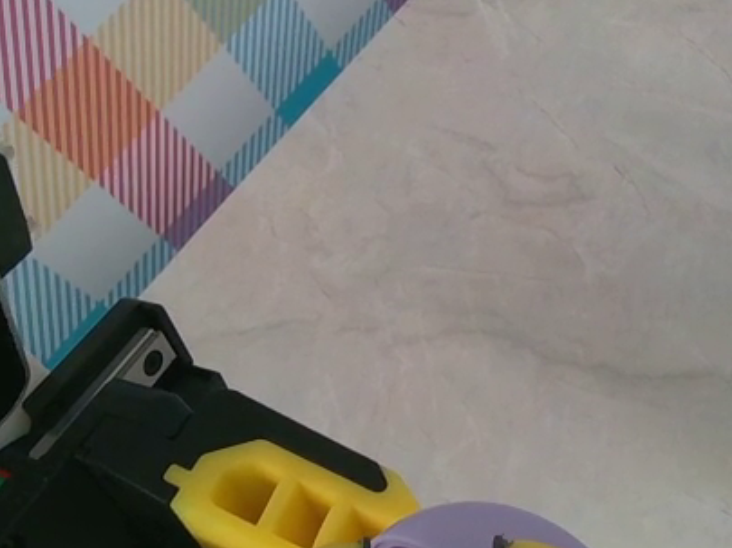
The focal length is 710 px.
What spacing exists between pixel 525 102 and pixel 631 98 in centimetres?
8.6

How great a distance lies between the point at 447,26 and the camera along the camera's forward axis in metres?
0.67

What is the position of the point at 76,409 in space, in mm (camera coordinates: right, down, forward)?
(-57, 27, 145)

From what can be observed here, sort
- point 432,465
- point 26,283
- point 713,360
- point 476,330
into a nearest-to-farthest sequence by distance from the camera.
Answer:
point 713,360, point 432,465, point 476,330, point 26,283

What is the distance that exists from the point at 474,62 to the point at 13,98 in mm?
380

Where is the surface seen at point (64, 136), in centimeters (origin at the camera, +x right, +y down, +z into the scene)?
(-25.7, -11.7, 63.6)

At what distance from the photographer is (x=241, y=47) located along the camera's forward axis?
0.71 metres

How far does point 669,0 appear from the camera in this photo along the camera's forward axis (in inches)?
21.50

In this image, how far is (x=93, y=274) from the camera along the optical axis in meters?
0.70

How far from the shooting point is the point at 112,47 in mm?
634

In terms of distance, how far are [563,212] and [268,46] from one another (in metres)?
0.38

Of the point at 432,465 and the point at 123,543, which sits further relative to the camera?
the point at 432,465

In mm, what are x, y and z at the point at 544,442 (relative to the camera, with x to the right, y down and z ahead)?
(103, 97, 398)

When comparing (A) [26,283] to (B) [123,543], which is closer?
(B) [123,543]

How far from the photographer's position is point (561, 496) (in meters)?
0.38

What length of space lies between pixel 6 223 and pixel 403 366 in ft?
1.06

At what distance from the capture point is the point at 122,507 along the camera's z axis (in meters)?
0.14

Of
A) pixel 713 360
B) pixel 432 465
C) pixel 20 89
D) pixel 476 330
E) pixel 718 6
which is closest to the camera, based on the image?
pixel 713 360

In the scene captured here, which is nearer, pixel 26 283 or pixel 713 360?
pixel 713 360

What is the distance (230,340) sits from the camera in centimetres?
57.4

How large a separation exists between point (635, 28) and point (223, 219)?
0.39m

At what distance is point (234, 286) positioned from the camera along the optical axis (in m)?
0.61

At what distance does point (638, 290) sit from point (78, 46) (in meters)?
0.49
